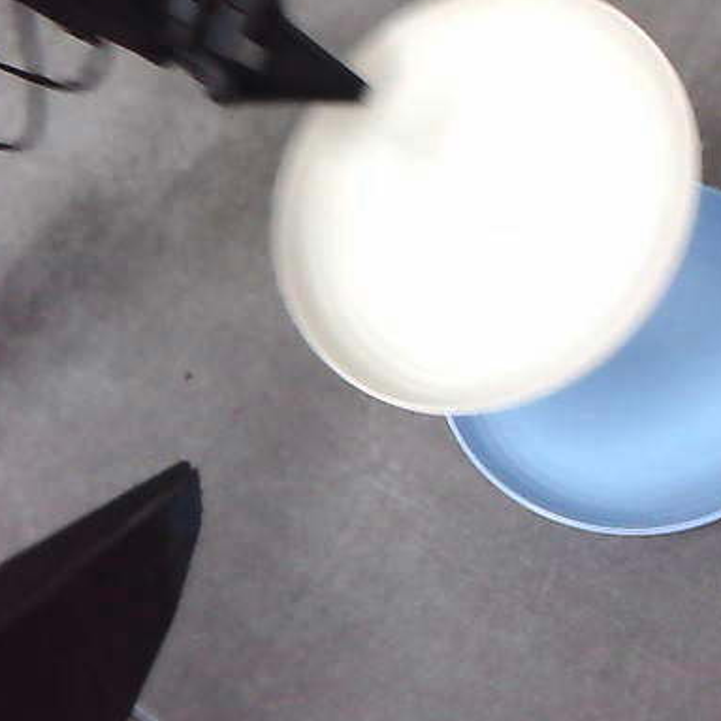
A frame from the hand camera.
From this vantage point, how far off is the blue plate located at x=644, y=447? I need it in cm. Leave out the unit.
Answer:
42.5
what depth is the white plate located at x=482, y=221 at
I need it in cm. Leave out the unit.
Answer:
38.8
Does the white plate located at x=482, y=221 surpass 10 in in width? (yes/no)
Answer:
No
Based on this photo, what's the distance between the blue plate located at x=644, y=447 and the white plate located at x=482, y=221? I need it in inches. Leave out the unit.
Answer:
5.6
